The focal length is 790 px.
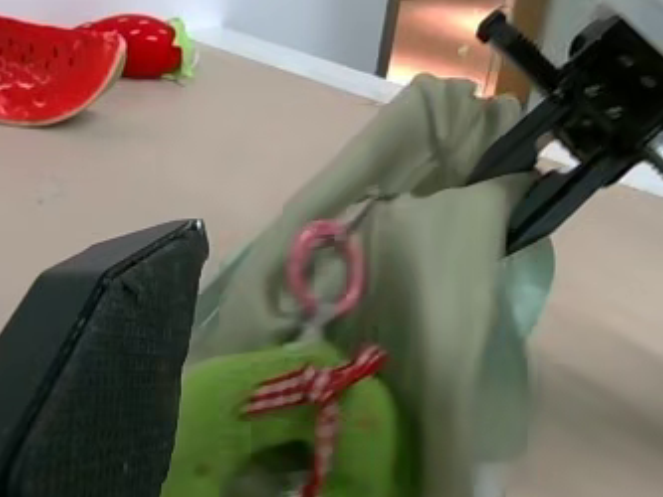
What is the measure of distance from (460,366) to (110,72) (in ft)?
1.532

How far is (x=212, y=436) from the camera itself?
17.2 cm

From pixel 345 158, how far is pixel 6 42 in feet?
1.426

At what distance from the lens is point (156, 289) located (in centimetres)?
9.0

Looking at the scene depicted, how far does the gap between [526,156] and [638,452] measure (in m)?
0.178

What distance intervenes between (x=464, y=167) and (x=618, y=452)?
0.179m

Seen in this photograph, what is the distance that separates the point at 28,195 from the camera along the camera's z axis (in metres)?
0.497

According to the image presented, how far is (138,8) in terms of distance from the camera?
819mm

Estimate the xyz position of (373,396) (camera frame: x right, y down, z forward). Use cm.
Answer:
(1.0, 3.4, 18.1)

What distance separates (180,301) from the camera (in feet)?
0.320

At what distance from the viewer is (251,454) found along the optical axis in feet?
0.576

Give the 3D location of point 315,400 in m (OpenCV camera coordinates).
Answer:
(-0.003, 0.034, 0.177)

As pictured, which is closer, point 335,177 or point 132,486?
point 132,486

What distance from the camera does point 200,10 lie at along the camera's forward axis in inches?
34.93

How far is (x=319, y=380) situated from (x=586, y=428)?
0.229m

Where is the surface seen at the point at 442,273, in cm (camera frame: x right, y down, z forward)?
(2.8, 0.6, 19.0)

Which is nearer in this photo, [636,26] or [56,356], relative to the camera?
[56,356]

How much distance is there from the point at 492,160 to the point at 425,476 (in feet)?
0.361

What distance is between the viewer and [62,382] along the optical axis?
0.222 ft

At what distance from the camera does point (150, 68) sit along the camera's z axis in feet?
2.356
